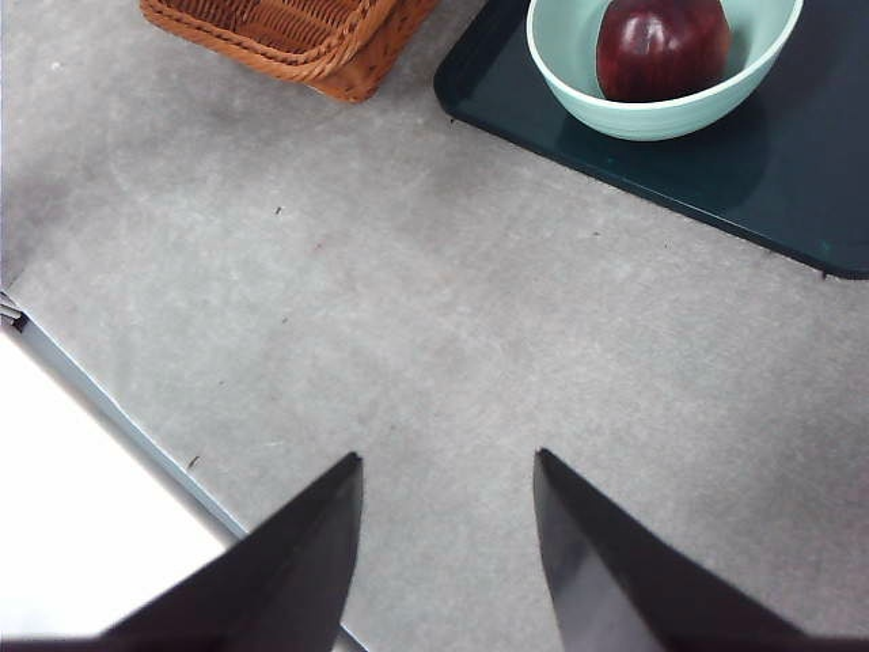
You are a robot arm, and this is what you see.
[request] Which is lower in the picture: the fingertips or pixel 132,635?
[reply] pixel 132,635
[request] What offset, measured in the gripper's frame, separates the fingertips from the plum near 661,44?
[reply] right by 9.6 cm, up by 8.9 cm, forward by 19.8 cm
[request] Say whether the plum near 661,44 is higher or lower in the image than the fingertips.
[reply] higher
